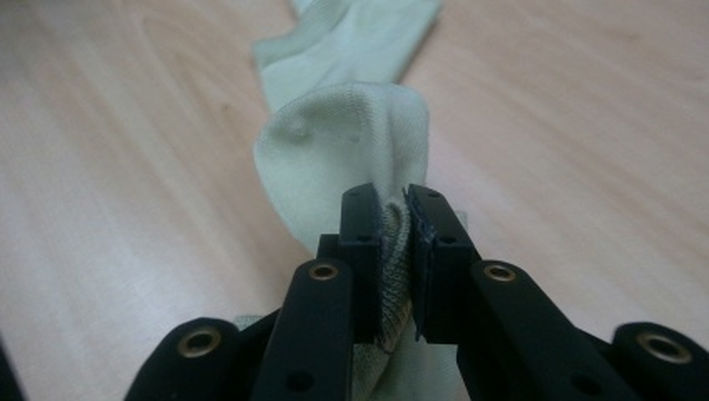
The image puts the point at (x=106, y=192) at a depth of 17 centimeters.
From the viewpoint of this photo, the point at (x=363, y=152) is 12 centimeters away.
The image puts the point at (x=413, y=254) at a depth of 9 centimeters.
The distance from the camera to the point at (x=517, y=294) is 7 centimeters.
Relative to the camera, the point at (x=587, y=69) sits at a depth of 21 centimeters.
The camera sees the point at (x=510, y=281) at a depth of 7 centimeters.
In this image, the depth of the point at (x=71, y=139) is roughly 18 centimeters.
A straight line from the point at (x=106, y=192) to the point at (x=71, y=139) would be 4 centimeters long.
